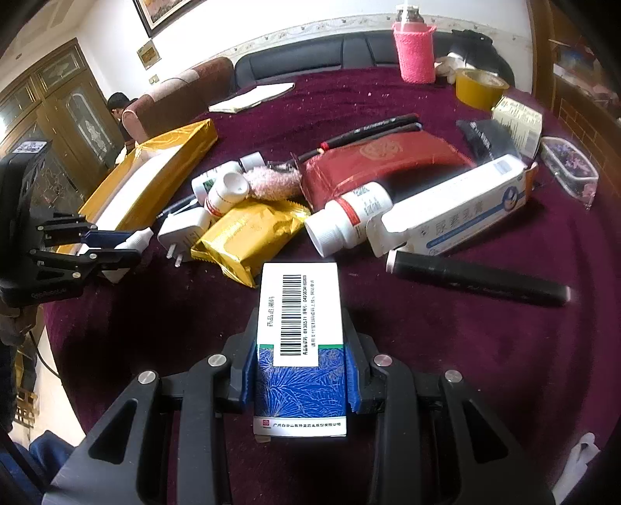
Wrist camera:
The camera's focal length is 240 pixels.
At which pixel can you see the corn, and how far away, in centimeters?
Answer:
Not in view
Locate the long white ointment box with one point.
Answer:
(458, 211)
